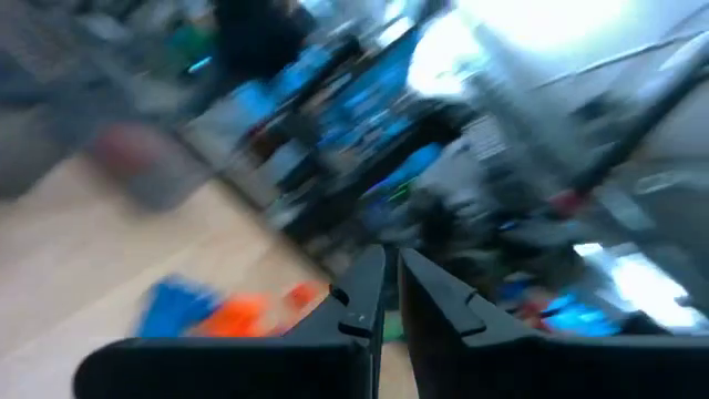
* **farther item, pixel (184, 259) vs pixel (318, 302):** pixel (318, 302)
* **viewer distance to pixel (497, 40) (inches):** 120.6
* **how much farther pixel (115, 257) is than pixel (58, 367) (inches):** 4.8
* **pixel (613, 77) observed depth (inches):** 121.2
